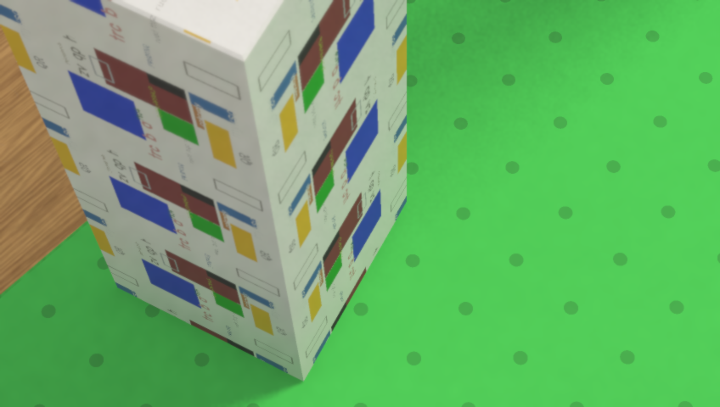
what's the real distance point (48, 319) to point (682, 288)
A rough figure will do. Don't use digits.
Twenty-two centimetres.
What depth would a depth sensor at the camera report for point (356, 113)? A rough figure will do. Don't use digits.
Forty-three centimetres.
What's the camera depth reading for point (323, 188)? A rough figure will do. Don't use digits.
Forty-three centimetres.
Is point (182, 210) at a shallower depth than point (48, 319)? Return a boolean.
True
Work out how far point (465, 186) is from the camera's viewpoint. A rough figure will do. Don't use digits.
Fifty-five centimetres.
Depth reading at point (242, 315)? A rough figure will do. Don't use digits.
Forty-nine centimetres.
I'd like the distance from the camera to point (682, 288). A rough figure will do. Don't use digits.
Fifty-three centimetres.
